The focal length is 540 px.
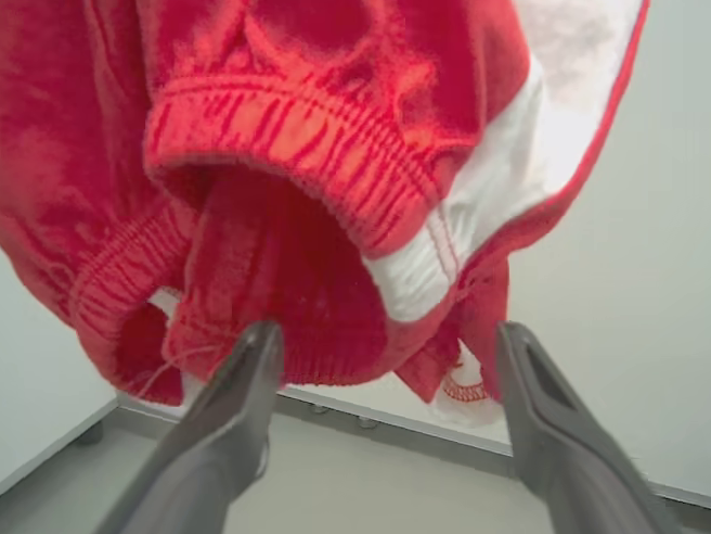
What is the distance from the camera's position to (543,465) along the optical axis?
80mm

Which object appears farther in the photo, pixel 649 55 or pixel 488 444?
pixel 488 444

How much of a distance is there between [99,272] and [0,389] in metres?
0.68

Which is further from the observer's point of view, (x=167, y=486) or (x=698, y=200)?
(x=698, y=200)

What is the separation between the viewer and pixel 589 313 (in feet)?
2.09

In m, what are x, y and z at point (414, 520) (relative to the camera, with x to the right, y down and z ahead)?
(0.083, 0.351, 0.717)

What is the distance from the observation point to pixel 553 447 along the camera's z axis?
7.9 cm

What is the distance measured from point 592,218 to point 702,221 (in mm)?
111

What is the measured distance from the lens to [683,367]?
2.010 feet

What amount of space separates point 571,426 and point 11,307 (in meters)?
0.74

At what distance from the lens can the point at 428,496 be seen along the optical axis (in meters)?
0.75

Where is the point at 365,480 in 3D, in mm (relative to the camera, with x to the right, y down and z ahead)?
(16, 320, 782)

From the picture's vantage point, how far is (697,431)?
2.071 feet

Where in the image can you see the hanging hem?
(295,142)

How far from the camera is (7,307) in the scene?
0.66m

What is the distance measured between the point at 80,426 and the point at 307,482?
1.165ft

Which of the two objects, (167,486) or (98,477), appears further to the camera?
(98,477)

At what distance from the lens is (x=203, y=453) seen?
0.08 m
